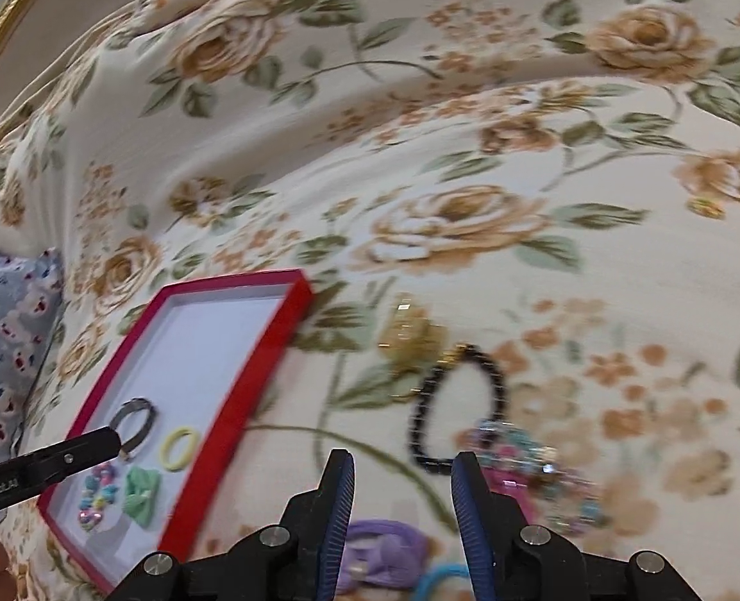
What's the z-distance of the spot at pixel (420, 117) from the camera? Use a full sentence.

The distance from the camera to the spot at pixel (420, 117) is 46.6 centimeters.

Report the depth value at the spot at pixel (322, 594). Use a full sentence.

The camera's distance to the spot at pixel (322, 594) comes out to 6.1 centimeters.

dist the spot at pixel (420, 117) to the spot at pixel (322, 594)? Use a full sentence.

The segment joining the spot at pixel (420, 117) and the spot at pixel (322, 594) has a length of 50.5 centimeters.

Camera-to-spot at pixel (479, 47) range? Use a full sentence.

Relative to the camera, the spot at pixel (479, 47) sits at a depth of 41.9 centimeters.

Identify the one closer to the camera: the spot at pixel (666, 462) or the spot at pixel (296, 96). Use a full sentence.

Comparing the spot at pixel (666, 462) with the spot at pixel (296, 96), the nearer to the camera is the spot at pixel (666, 462).

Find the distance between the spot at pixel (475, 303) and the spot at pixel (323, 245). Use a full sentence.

Measured in 3D, the distance from the spot at pixel (475, 303) to the spot at pixel (323, 245) is 17.7 centimeters.

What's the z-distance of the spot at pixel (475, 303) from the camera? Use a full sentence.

Looking through the camera, the spot at pixel (475, 303) is about 24.2 centimeters away.

